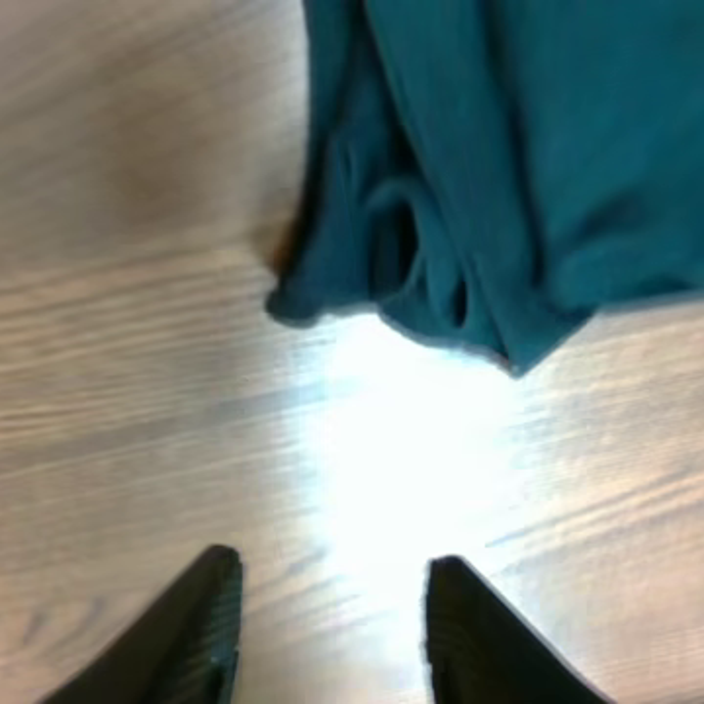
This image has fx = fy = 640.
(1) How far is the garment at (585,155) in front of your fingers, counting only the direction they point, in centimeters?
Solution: 15.8
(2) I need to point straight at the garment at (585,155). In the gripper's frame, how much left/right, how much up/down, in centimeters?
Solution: 8.7 right, then 3.7 up
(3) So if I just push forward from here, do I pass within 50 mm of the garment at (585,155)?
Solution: no
